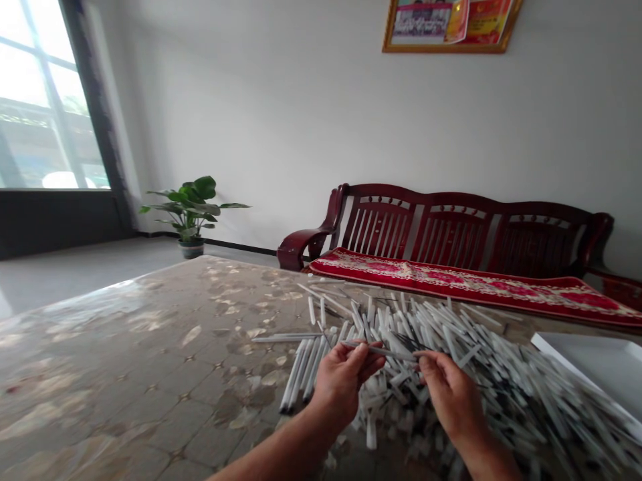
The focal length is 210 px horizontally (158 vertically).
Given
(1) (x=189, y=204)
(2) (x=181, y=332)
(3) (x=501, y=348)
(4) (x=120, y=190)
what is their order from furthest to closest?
(4) (x=120, y=190)
(1) (x=189, y=204)
(2) (x=181, y=332)
(3) (x=501, y=348)

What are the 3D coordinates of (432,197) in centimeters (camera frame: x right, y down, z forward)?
(74.5, -38.4, 127.6)

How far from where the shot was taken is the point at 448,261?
1290 mm

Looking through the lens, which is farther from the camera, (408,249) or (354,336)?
(408,249)

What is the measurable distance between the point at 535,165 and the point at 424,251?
99.1 cm

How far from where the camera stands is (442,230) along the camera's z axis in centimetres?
129.6

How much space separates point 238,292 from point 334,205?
3.431ft

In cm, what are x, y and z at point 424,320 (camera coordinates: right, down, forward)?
(25.9, 26.9, 48.9)

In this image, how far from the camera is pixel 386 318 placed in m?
0.507

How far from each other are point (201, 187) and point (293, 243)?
1143 mm

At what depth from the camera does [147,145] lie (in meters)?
2.110

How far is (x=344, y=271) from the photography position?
1072mm

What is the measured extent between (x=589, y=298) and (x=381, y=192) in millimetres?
1450

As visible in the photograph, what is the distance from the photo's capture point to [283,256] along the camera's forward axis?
3.540 feet

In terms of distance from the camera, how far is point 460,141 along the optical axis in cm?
118.5

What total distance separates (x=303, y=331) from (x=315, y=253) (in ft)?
2.860

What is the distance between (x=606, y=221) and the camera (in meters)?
0.897

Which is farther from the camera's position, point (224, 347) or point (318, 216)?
point (318, 216)

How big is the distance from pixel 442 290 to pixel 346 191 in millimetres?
1048

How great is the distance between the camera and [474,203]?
1.208 m

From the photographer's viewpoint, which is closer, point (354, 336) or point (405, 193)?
point (354, 336)

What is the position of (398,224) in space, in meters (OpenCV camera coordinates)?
(0.534, -0.143, 1.372)

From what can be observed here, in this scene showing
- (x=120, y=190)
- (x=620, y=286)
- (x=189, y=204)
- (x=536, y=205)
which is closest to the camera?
(x=620, y=286)
